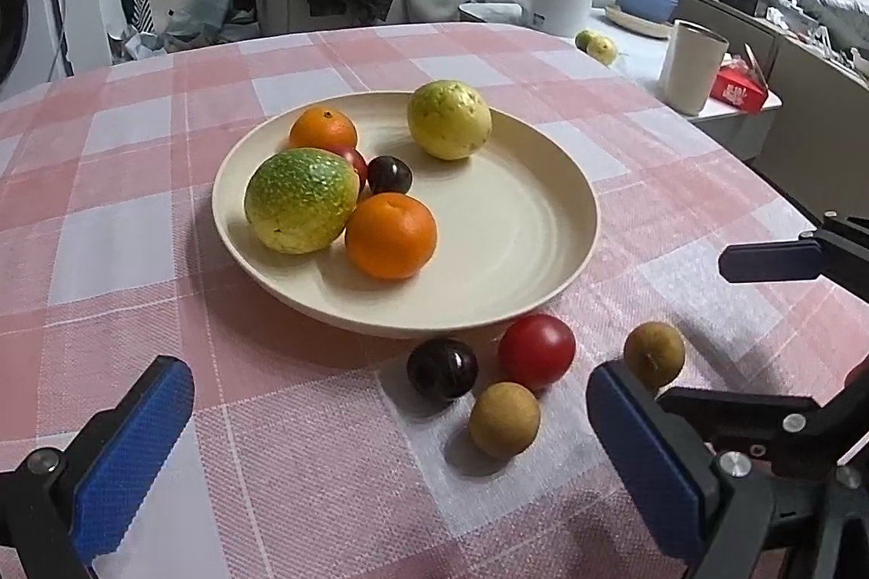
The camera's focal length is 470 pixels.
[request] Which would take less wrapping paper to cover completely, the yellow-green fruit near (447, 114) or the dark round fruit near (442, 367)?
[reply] The dark round fruit.
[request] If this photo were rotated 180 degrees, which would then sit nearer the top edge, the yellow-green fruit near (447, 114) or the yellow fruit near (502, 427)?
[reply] The yellow fruit.
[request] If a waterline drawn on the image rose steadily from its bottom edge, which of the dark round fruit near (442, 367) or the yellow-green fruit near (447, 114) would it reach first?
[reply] The dark round fruit.
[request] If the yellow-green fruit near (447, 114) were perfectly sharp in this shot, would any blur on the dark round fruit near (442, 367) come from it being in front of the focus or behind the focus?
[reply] In front of the focus.
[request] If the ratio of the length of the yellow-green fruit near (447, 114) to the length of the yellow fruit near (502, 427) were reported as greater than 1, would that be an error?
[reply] No.
